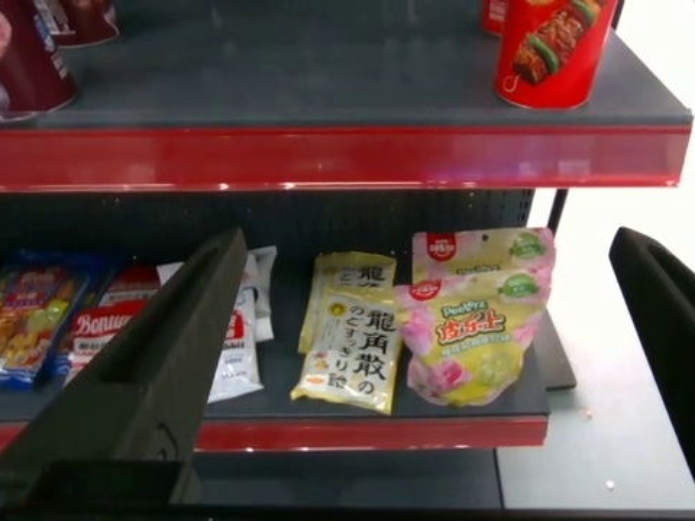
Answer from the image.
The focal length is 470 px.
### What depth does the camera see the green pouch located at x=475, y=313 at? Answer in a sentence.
The scene depth at the green pouch located at x=475, y=313 is 20.9in.

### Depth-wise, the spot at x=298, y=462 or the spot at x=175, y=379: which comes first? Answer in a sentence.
Between the spot at x=298, y=462 and the spot at x=175, y=379, the one closer to the camera is the spot at x=175, y=379.

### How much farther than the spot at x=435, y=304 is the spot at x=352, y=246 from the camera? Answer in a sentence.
Seen from the camera, the spot at x=352, y=246 lies further off than the spot at x=435, y=304 by about 11.7in.

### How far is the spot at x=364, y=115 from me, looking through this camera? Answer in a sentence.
From where the picture was taken, the spot at x=364, y=115 is about 12.0in away.

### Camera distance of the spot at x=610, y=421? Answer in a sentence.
Seen from the camera, the spot at x=610, y=421 lies at a depth of 41.8in.

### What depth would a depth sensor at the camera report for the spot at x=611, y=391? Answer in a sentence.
The range from the camera to the spot at x=611, y=391 is 43.6in.

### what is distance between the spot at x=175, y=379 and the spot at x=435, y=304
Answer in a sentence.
A string stretched from the spot at x=175, y=379 to the spot at x=435, y=304 would measure 17.8in.

